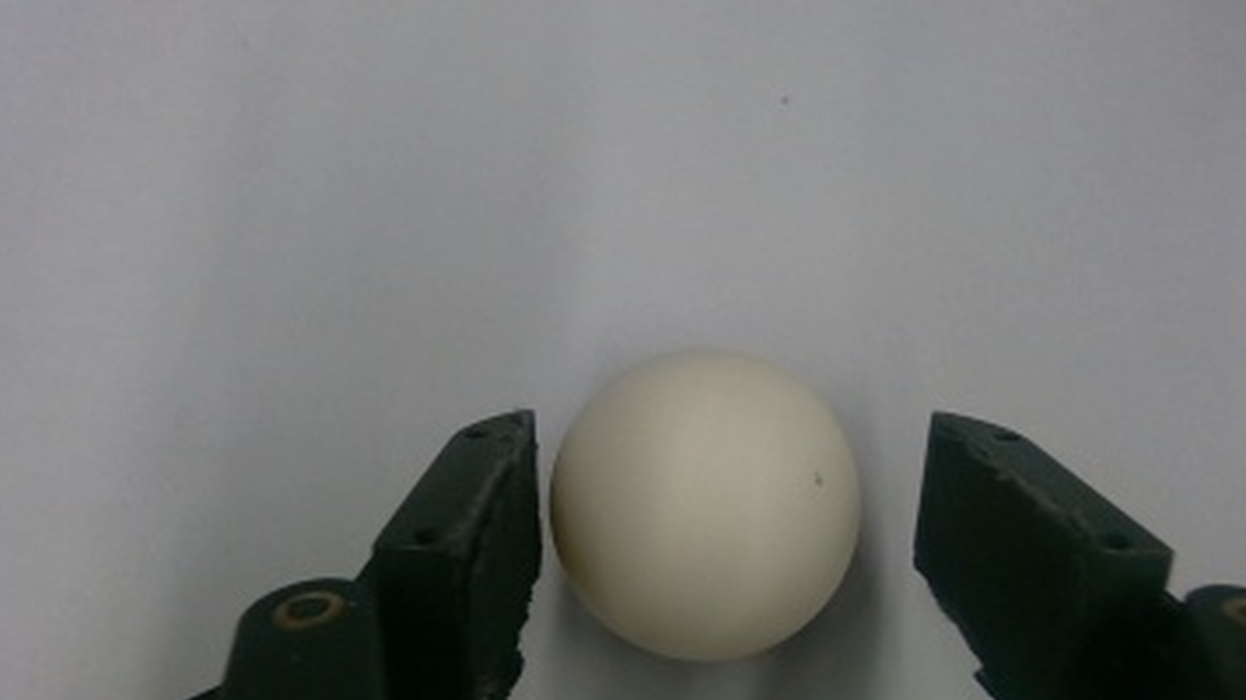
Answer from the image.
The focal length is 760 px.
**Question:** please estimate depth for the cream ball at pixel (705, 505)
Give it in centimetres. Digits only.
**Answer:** 7.5

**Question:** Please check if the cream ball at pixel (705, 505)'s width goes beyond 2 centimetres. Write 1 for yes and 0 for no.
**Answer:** 1

